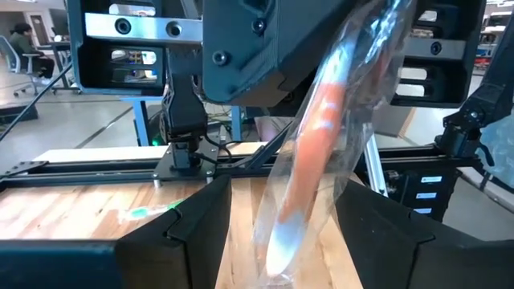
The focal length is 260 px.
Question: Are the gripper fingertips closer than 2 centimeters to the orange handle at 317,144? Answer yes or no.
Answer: No.

